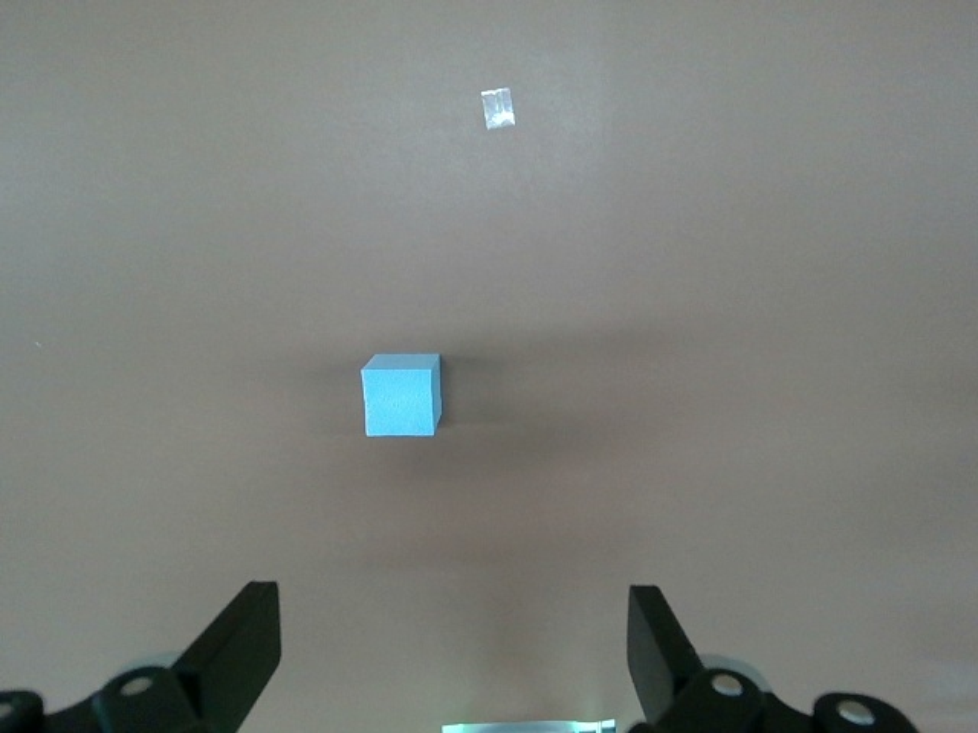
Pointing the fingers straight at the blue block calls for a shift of 6.9 cm to the left and 2.4 cm up.
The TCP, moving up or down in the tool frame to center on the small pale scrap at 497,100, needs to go 26.0 cm up.
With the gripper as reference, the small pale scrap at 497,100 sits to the right.
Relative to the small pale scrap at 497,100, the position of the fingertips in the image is lower.
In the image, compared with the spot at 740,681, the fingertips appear higher.
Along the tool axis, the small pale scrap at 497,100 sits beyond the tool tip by 35.1 cm.
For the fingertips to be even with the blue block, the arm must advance 34.9 cm.
